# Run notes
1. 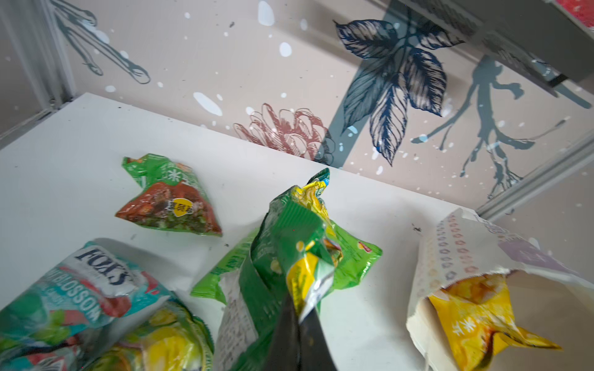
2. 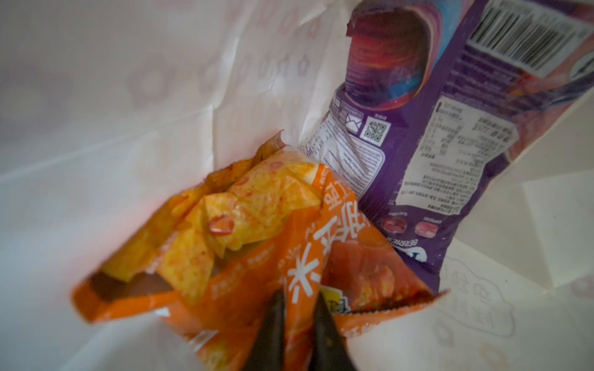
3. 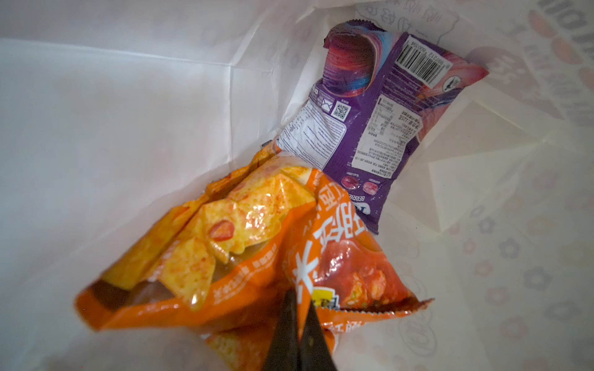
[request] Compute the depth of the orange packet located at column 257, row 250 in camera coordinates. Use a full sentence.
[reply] The depth of the orange packet located at column 257, row 250 is 9.4 cm.
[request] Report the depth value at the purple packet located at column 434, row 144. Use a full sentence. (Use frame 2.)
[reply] Measured from the camera, the purple packet located at column 434, row 144 is 11.0 cm away.
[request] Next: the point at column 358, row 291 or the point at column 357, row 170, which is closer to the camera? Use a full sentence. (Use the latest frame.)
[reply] Of the point at column 358, row 291 and the point at column 357, row 170, the shallower in depth is the point at column 358, row 291.
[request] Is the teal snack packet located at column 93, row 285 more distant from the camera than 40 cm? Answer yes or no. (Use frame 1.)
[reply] no
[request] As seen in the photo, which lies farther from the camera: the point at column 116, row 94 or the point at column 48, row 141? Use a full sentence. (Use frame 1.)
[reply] As for the point at column 116, row 94 and the point at column 48, row 141, the farther away is the point at column 116, row 94.
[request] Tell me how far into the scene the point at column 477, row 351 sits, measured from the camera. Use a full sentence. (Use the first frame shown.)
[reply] The point at column 477, row 351 sits 29.8 cm from the camera.
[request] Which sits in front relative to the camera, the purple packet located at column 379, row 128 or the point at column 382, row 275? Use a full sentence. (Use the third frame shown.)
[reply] Comparing how far the purple packet located at column 379, row 128 and the point at column 382, row 275 are from the camera, the nearer is the point at column 382, row 275.
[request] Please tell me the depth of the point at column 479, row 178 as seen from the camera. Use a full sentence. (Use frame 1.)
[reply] The camera depth at the point at column 479, row 178 is 64.6 cm.
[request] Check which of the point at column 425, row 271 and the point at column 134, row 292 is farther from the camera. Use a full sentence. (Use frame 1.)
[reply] Of the point at column 425, row 271 and the point at column 134, row 292, the one with the larger depth is the point at column 425, row 271.
